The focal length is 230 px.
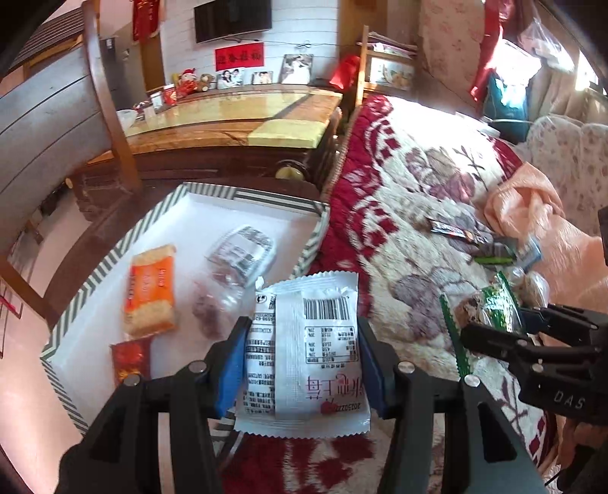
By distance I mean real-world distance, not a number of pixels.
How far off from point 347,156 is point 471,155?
0.294 meters

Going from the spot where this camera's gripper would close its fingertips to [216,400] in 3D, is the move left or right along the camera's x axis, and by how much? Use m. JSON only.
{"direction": "left", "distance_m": 0.028}

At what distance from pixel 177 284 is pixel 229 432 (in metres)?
0.159

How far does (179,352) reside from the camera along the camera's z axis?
0.176 m

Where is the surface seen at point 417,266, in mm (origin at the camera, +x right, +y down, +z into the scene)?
(141, 6, 257)

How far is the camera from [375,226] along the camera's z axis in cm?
30.0

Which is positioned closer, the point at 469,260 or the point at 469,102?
the point at 469,260

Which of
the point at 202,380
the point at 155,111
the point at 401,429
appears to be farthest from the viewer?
the point at 155,111

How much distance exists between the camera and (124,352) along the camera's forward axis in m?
0.141

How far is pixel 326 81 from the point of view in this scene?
1371mm

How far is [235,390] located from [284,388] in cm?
2.1

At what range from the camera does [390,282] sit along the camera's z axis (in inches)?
9.57

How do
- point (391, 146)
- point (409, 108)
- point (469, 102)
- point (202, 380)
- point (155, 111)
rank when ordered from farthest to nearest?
point (155, 111) → point (469, 102) → point (409, 108) → point (391, 146) → point (202, 380)

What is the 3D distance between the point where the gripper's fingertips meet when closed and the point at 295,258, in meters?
0.122

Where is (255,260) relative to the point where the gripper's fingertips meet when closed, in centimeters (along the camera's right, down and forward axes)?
(-4.3, -3.7, 9.0)

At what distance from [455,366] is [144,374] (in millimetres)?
275

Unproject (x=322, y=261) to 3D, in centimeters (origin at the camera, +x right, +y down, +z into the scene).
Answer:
(2.5, -0.1, 27.5)

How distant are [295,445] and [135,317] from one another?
182 millimetres

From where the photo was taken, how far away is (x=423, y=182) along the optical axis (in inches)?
16.04

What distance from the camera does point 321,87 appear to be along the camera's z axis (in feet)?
4.363

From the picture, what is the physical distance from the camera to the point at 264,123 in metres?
0.550

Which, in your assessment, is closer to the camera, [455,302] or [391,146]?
[455,302]

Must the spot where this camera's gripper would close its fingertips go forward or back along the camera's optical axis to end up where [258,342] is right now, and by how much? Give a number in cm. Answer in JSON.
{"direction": "back", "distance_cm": 3.1}

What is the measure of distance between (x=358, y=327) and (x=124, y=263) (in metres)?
0.283

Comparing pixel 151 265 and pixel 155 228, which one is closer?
pixel 151 265

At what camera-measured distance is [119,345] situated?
14.6cm

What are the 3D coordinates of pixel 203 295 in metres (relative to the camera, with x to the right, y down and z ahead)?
(-0.097, 0.034, 0.216)
